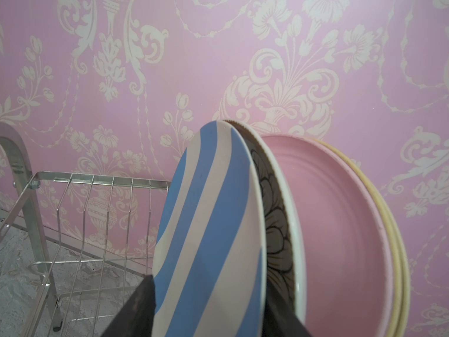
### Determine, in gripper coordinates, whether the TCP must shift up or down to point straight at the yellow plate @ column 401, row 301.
Down.

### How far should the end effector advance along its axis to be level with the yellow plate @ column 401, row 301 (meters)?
0.006 m.

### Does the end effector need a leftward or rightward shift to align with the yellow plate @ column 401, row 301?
Right.

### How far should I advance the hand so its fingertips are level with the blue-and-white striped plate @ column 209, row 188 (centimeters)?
5.6 cm.

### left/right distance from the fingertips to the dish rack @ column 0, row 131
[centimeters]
Left: 16.1 cm.

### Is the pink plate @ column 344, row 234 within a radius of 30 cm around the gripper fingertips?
Yes.

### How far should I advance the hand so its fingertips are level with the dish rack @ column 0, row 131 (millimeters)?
95 mm.

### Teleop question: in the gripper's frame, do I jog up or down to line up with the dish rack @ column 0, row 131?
Up.

